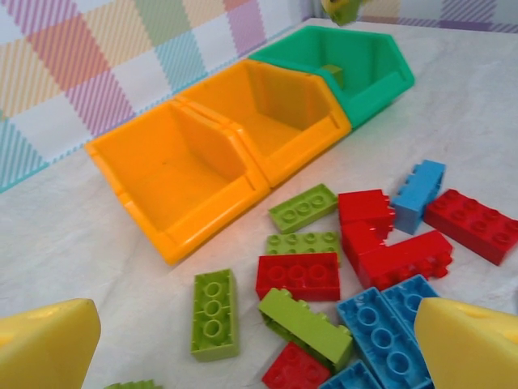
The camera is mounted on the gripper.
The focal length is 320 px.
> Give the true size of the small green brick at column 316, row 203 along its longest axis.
64 millimetres.
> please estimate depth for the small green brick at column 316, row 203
314 millimetres.
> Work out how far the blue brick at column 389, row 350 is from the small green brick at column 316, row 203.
151 millimetres.
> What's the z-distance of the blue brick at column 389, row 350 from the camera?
194 millimetres.
